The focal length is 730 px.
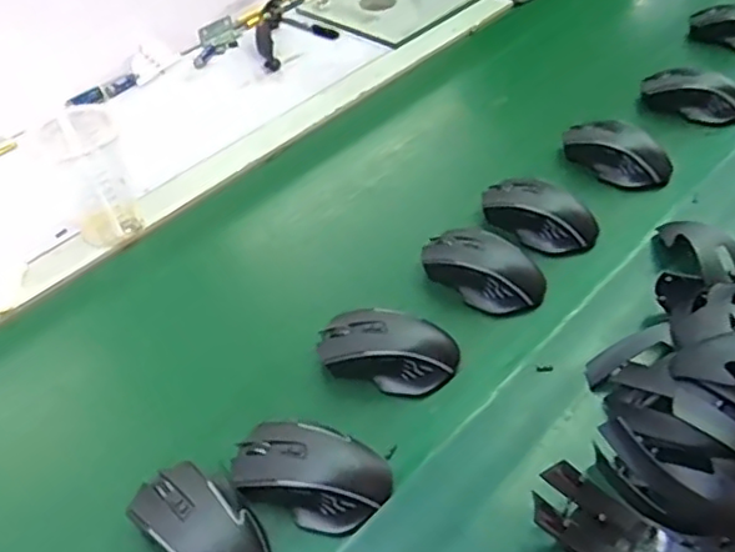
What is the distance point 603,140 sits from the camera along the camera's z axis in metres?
0.786

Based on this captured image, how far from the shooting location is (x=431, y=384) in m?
0.613

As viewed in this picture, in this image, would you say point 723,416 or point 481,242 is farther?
point 481,242

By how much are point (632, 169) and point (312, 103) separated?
414 millimetres

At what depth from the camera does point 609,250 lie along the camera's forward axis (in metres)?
0.766

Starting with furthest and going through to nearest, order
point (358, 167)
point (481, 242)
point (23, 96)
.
1. point (23, 96)
2. point (358, 167)
3. point (481, 242)

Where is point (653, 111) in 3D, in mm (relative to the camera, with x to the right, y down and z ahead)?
(342, -197, 885)

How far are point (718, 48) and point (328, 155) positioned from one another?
22.96 inches

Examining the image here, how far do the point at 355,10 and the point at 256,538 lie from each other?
81.9 cm

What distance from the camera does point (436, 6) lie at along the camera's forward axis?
3.471 feet

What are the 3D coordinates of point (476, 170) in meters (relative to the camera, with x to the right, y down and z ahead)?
(0.123, -0.120, 0.835)

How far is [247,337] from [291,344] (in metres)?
0.057

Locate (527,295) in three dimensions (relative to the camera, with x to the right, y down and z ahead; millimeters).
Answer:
(143, 17, 659)

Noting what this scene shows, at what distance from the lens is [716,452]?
50.2 centimetres

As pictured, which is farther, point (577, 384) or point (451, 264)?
point (451, 264)

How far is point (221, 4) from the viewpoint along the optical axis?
1.075 m

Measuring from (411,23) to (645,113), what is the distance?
0.344m

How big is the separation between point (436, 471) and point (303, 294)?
0.971 feet

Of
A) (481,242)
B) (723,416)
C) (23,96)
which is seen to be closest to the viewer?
(723,416)

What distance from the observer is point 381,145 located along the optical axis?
33.28 inches

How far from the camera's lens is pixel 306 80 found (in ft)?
3.279

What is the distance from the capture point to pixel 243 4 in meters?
1.099

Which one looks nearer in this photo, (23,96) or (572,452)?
(572,452)
